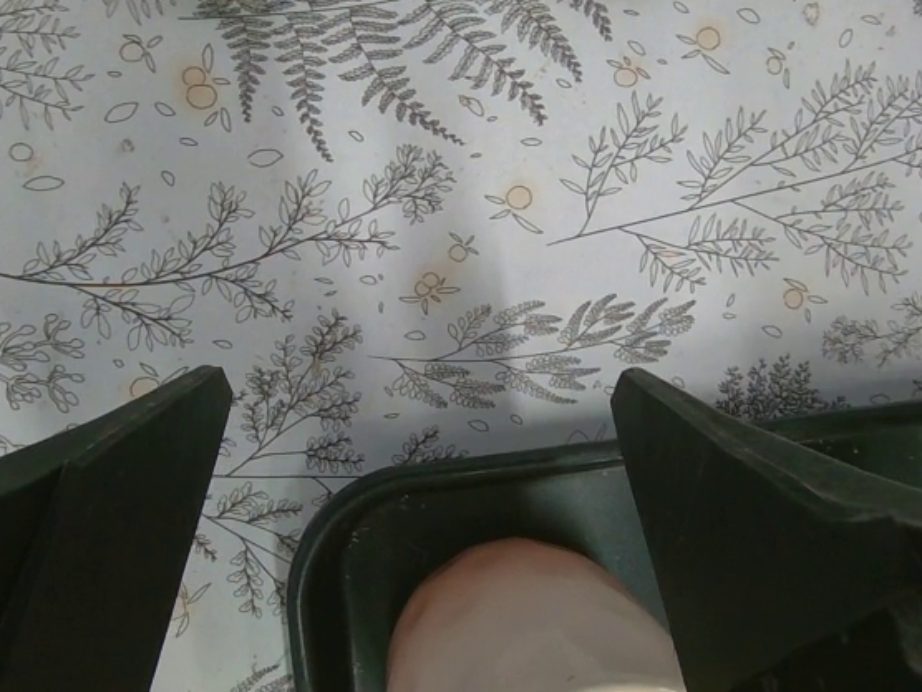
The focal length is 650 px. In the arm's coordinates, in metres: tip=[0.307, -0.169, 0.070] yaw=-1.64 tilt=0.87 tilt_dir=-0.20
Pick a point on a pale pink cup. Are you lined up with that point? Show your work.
Pale pink cup: pixel (523, 618)
Going straight down, the gripper lands at: (392, 357)
Gap right in the image ≈ 0.026 m
Gap up in the image ≈ -0.059 m
Image right, in the arm's axes = (cos(yaw), sin(yaw)) = (cos(-1.64), sin(-1.64)) = (-0.069, -0.998)
Image up, in the arm's axes = (-sin(yaw), cos(yaw)) = (0.998, -0.069)
Move = gap right × image right + gap up × image up = 0.026 × (-0.069, -0.998) + (-0.059) × (0.998, -0.069) = (-0.061, -0.022) m
New position = tip + move = (0.307, -0.169) + (-0.061, -0.022) = (0.246, -0.191) m
Length of the move = √((-0.061)² + (-0.022)²) = 0.065 m
Lined up (within 0.02 m)? 0.065 ≥ 0.02, so no
